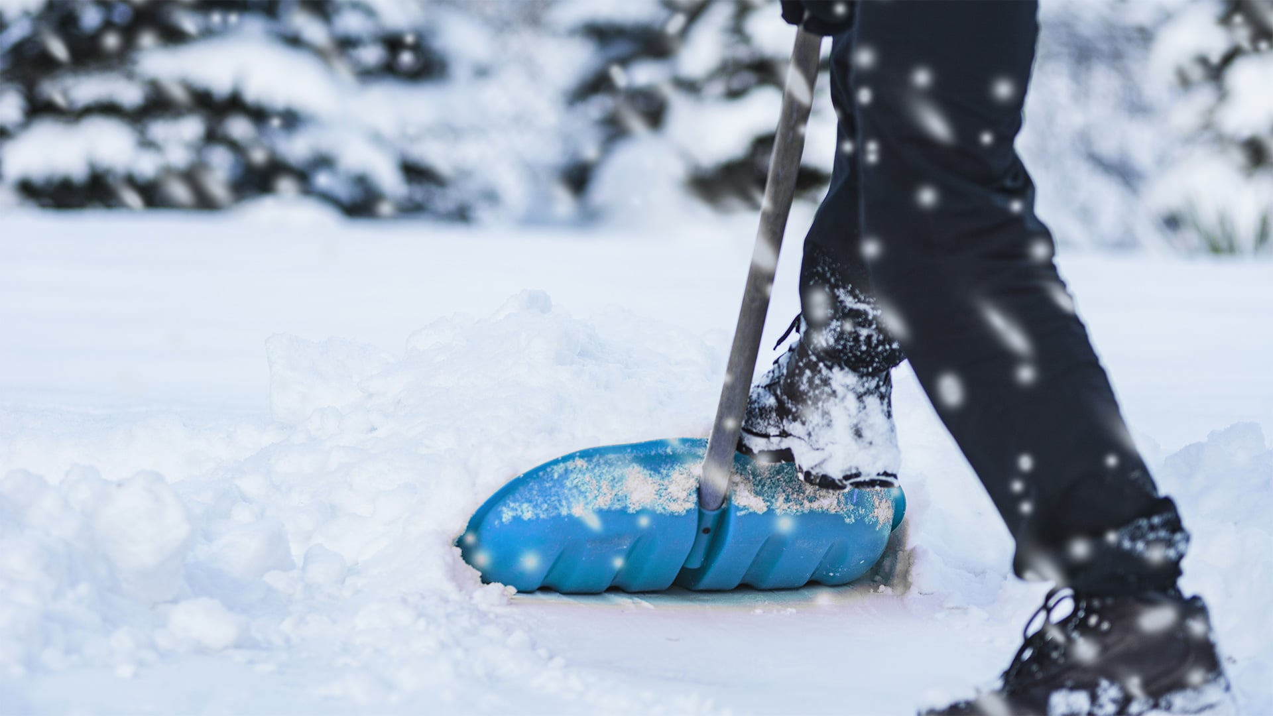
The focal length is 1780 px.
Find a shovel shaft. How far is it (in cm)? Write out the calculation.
Position in the image: (760, 270)
Opposite edges: (711, 507), (810, 33)
Size in pixels = sqrt((810 - 711)^2 + (507 - 33)^2) = 484 px
Actual size: about 55.1 cm
Distance from the camera = focal length * actual size / size in pixels = 1780 * 55.1 / 484 = 202.6 cm
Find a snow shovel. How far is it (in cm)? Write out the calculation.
Position in the image: (690, 477)
Opposite edges: (618, 587), (820, 37)
Size in pixels = sqrt((820 - 618)^2 + (587 - 37)^2) = 586 px
Actual size: about 70.9 cm
Distance from the camera = focal length * actual size / size in pixels = 1780 * 70.9 / 586 = 215.4 cm
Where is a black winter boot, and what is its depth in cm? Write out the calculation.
Position in the image: (1112, 660)
Opposite edges: (928, 711), (1213, 648)
Size in pixels = sqrt((1213 - 928)^2 + (711 - 648)^2) = 292 px
Actual size: about 27.0 cm
Distance from the camera = focal length * actual size / size in pixels = 1780 * 27.0 / 292 = 164.6 cm
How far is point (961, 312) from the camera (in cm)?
166.4
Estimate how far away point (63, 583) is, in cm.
177.7
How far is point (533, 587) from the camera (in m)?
2.136
